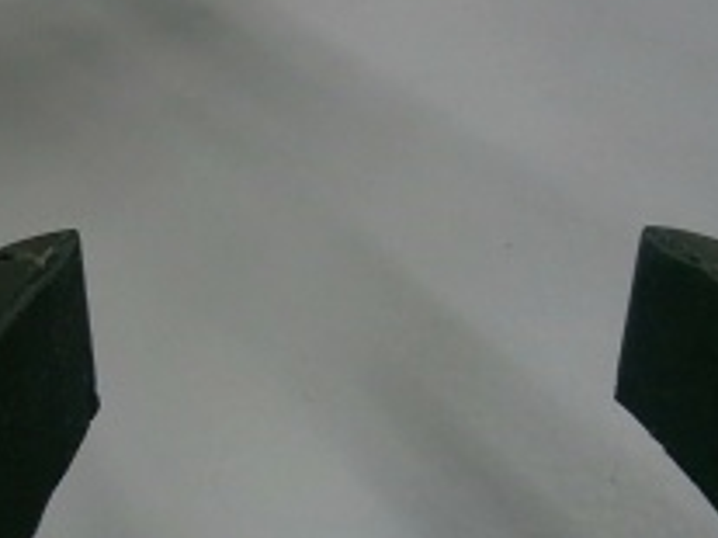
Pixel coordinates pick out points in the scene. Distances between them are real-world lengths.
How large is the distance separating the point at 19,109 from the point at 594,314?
0.191 m

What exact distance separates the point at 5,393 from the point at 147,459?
0.331 ft

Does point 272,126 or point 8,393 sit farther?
point 272,126

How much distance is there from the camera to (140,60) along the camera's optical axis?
0.246 meters

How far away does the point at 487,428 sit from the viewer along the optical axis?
159 mm

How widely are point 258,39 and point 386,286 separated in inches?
4.08

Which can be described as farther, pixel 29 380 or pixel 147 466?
pixel 147 466

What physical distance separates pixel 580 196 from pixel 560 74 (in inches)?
1.65

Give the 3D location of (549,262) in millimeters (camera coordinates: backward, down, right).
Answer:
(-178, -1, 44)

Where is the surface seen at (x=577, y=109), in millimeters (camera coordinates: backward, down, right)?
(-202, -41, 56)

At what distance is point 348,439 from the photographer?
16.3 centimetres

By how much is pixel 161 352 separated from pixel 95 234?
4.7 cm

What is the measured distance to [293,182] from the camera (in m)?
0.206

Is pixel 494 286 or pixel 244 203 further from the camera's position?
pixel 244 203

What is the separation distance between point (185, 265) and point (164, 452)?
51 mm

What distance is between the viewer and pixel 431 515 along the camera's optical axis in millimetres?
151

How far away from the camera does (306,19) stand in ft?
0.791

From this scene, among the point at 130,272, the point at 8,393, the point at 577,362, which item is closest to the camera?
the point at 8,393

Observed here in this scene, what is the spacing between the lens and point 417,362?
0.170 meters

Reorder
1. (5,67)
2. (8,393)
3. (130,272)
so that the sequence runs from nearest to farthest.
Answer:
(8,393) → (130,272) → (5,67)

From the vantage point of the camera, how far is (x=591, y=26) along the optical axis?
0.217m

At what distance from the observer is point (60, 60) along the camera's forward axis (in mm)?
254

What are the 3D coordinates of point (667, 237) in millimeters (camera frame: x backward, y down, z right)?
(-100, -4, 40)
